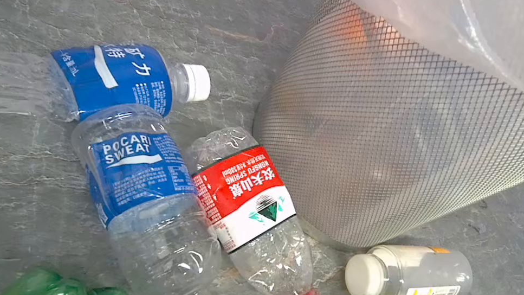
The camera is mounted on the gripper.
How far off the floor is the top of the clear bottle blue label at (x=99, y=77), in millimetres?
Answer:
60 mm
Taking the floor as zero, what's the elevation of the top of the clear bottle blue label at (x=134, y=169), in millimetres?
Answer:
62 mm
